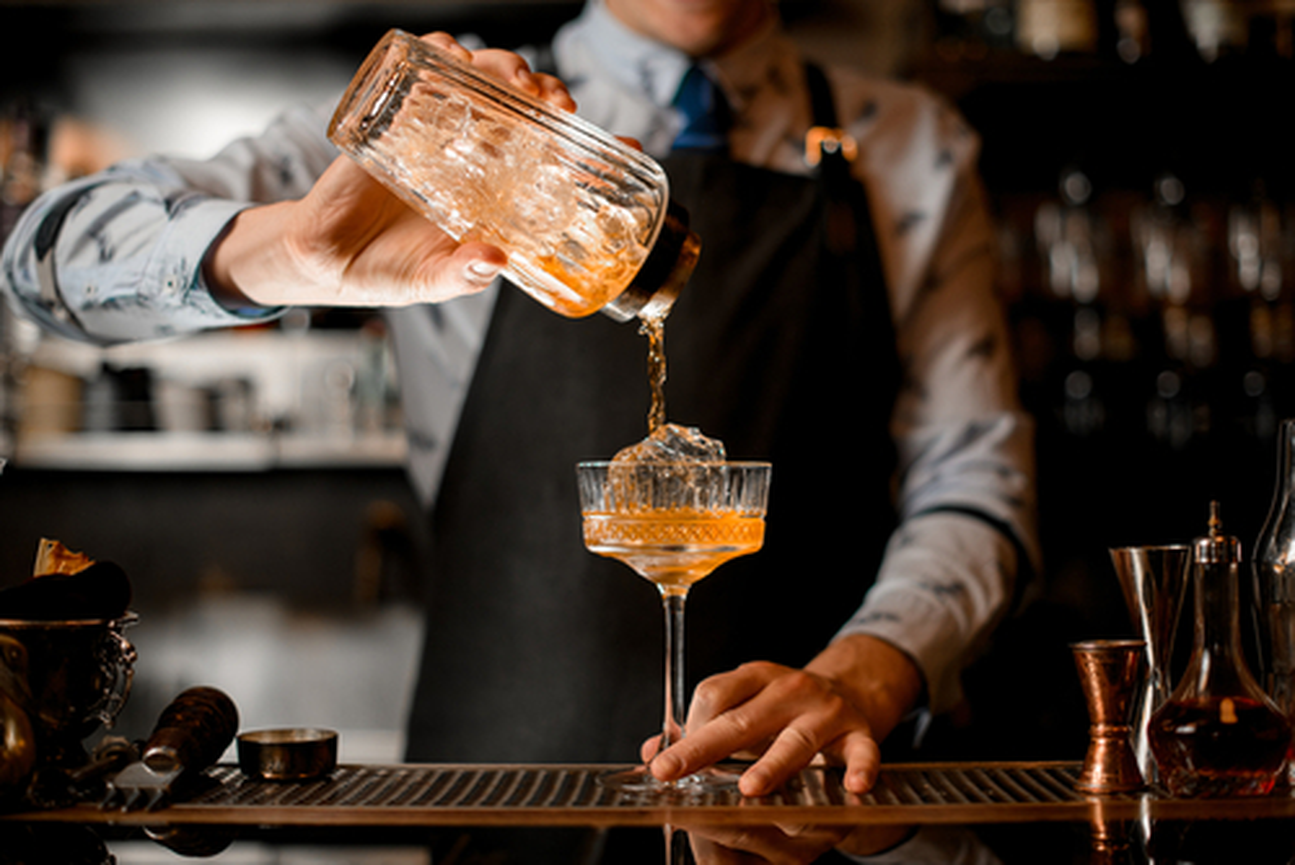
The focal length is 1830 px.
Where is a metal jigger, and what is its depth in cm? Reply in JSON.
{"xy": [1153, 625], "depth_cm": 93.9}
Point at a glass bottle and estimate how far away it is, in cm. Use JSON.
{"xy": [519, 182], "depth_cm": 91.3}
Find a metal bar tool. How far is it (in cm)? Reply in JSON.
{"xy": [174, 749], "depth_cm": 90.9}
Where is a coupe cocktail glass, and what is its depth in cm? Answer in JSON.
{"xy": [674, 558], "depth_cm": 95.8}
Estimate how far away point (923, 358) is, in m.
1.38
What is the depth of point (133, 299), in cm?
113.3
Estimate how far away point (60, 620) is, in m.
0.90
